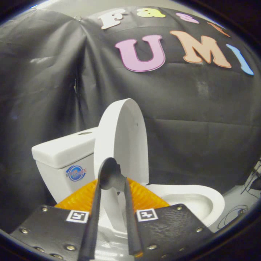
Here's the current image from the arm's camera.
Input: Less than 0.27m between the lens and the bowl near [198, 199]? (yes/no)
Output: no
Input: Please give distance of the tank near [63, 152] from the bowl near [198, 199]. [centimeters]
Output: 51.6cm
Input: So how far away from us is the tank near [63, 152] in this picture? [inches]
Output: 7.8in
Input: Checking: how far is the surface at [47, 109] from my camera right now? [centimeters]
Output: 45.4cm
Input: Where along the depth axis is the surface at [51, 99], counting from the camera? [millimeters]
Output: 467mm
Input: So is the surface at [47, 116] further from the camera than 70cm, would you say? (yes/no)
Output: no
